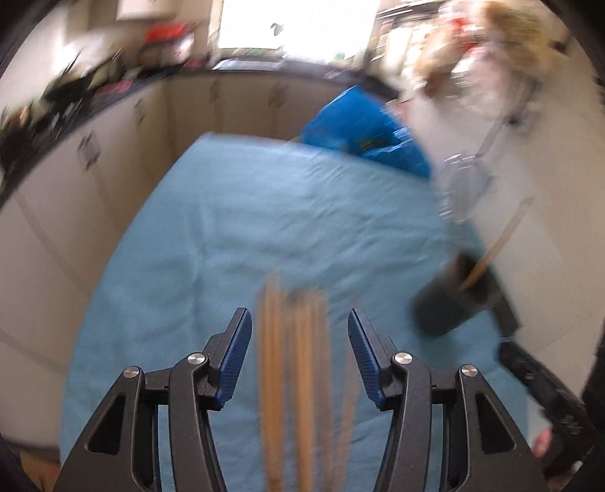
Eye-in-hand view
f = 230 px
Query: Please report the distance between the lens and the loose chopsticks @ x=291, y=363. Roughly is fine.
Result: 0.22 meters
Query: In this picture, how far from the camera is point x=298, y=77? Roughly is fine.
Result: 1.05 meters
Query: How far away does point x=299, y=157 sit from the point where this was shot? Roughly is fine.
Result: 0.48 meters
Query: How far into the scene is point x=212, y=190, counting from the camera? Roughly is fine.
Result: 0.37 meters
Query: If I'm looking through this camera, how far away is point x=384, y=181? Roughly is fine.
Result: 0.49 meters
